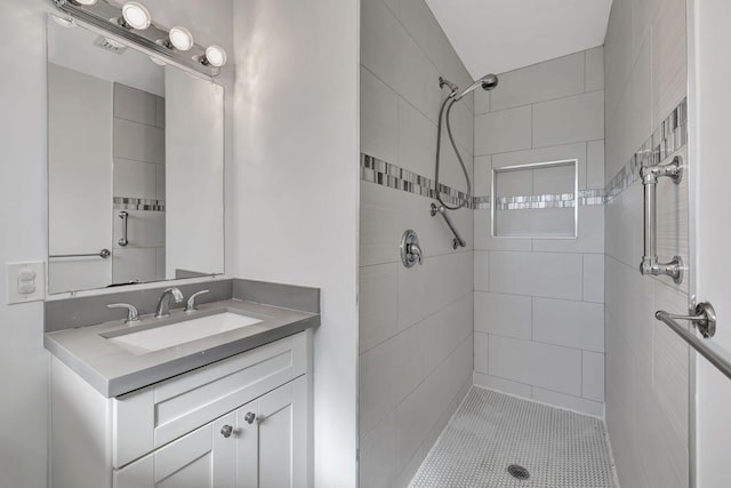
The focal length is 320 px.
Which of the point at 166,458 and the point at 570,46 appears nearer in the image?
the point at 166,458

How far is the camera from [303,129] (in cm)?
142

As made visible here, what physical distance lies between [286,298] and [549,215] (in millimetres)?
2089

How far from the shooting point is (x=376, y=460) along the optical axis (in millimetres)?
1385

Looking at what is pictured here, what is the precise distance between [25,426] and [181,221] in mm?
894

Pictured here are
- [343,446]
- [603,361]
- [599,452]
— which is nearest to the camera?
[343,446]

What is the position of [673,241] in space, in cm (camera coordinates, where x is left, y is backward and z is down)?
(-83, -87, -1)

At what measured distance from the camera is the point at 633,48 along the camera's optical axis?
132 cm

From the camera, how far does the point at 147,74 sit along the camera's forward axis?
4.65ft

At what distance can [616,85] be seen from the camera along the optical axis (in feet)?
5.69

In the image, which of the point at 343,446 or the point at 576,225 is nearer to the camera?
the point at 343,446

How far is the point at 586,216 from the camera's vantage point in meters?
2.26

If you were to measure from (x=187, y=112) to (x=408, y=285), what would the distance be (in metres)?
1.38

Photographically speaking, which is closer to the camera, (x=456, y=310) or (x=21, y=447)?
(x=21, y=447)

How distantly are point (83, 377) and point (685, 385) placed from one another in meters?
1.52

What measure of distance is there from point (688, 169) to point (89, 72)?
192 centimetres

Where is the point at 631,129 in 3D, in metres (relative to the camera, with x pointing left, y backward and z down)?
(-1.14, -1.38, -0.49)

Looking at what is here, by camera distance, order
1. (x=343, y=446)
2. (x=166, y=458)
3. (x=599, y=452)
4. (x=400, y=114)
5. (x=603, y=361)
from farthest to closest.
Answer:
(x=603, y=361) → (x=599, y=452) → (x=400, y=114) → (x=343, y=446) → (x=166, y=458)

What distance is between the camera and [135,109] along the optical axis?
1.39 meters

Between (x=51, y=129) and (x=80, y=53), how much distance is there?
33cm

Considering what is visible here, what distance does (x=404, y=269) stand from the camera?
1.62 meters

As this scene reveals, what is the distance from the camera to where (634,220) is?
1.30 meters

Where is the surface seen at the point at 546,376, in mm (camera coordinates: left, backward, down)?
(-1358, -2410, 994)
